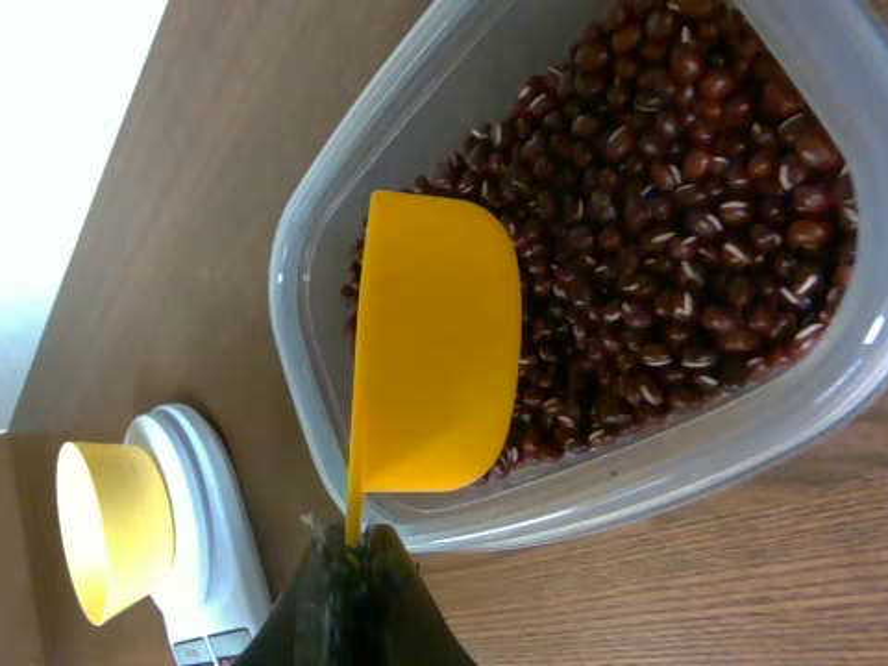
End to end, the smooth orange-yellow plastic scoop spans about 0.05 meters.
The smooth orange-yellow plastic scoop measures 0.03 meters across.
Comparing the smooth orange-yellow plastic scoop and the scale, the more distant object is the scale.
